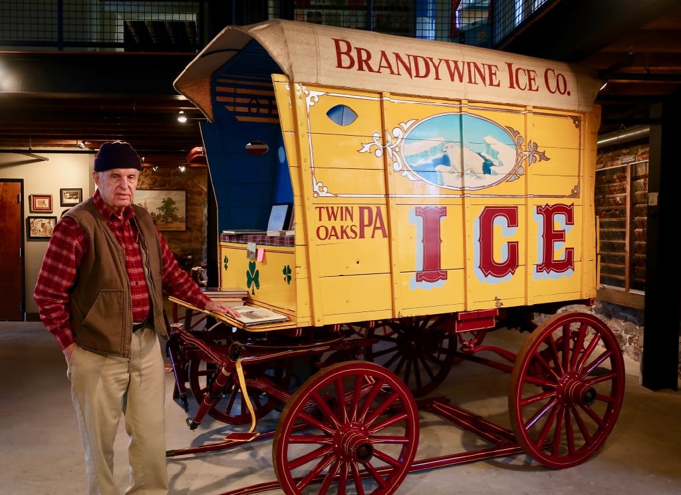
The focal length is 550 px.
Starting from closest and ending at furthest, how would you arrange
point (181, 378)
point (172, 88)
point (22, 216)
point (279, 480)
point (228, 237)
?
point (279, 480) → point (181, 378) → point (228, 237) → point (172, 88) → point (22, 216)

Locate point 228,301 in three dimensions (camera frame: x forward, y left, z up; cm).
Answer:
(356, 73, -35)

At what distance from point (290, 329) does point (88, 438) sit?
1.15 metres

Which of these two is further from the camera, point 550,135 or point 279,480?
point 550,135

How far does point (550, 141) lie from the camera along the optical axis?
378 centimetres

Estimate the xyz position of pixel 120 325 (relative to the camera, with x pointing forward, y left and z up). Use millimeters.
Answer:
(2527, 1014, -357)

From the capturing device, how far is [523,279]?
3658 mm

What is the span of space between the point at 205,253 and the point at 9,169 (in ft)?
16.7

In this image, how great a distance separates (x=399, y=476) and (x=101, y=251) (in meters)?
2.03

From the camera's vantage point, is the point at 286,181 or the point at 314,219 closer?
the point at 314,219

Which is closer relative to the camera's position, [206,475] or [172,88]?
[206,475]

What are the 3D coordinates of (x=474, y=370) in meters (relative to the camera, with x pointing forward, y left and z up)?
(6.31, -1.54, -1.42)

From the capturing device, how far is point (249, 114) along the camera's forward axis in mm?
4129

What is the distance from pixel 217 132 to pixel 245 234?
2.58 ft

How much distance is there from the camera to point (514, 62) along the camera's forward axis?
3.66 meters

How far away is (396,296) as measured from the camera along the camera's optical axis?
3.15 meters

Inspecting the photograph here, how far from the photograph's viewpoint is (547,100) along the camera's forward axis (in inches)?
148

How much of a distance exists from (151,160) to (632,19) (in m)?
10.00

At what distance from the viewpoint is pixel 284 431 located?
9.29ft

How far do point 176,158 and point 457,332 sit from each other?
9016 millimetres

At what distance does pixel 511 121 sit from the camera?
362cm

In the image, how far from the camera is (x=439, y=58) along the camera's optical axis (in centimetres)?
335

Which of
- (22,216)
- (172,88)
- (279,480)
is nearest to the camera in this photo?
(279,480)
